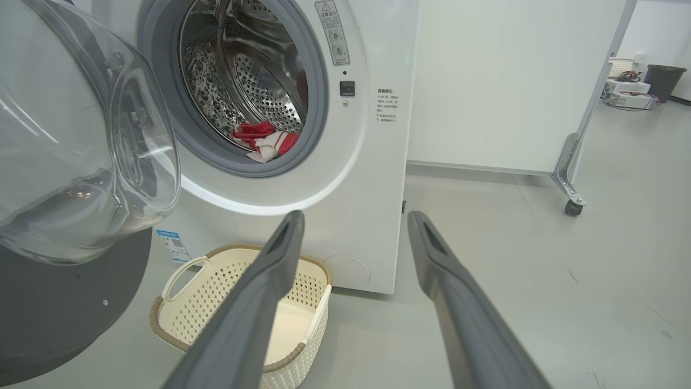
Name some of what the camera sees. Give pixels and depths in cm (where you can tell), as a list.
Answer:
- dark bin [661,81]
- castor [572,205]: 83.4 cm
- glass bowl [70,151]

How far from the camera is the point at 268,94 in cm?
74.6

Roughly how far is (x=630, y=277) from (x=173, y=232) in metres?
1.108

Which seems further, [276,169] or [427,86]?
[427,86]

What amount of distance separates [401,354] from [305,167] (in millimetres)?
386

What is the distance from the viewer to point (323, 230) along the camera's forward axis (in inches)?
19.72

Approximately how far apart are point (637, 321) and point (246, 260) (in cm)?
83.9

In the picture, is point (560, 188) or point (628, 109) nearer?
point (560, 188)

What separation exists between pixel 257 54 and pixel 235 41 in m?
0.063

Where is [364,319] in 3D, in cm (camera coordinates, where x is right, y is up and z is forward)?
(4.2, -26.2, 55.1)

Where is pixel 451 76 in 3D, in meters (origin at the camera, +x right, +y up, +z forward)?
(0.339, 0.371, 0.839)

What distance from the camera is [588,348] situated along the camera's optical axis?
0.485 metres

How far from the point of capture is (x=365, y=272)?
54.1cm

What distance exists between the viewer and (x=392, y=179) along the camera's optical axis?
413 millimetres

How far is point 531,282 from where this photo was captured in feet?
2.049

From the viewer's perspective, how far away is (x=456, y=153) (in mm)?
988

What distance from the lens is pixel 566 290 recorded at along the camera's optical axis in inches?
23.59

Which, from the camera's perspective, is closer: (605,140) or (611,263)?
(611,263)
